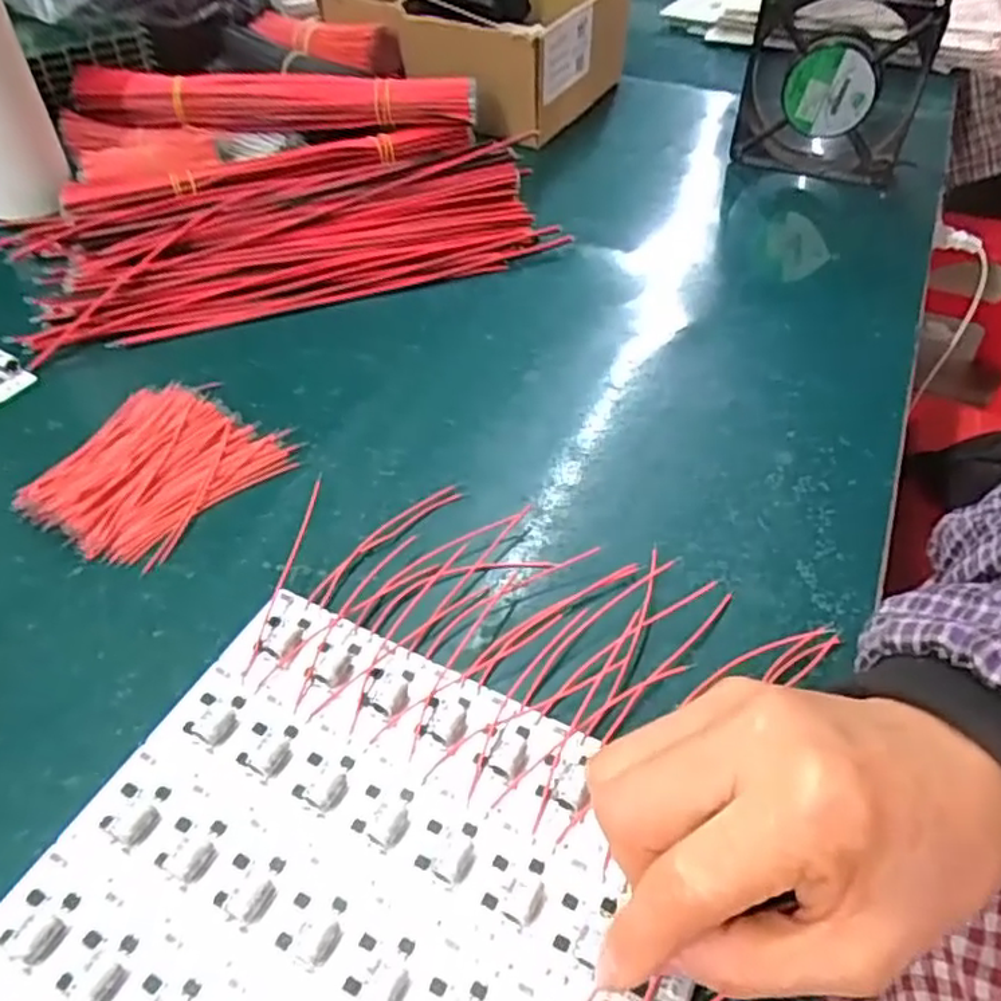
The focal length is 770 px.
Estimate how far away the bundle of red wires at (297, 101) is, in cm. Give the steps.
Opposite edges: (72, 94), (475, 109)
Physical span: about 30.0 cm
Apparent span = sqrt((475 - 72)^2 + (109 - 94)^2) = 403 px
Depth = focal length * physical span / apparent span = 770 * 30.0 / 403 = 57.3 cm
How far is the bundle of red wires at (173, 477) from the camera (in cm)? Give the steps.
Opposite edges: (14, 507), (298, 448)
Physical span: about 14.4 cm
Apparent span = sqrt((298 - 14)^2 + (507 - 448)^2) = 290 px
Depth = focal length * physical span / apparent span = 770 * 14.4 / 290 = 38.2 cm
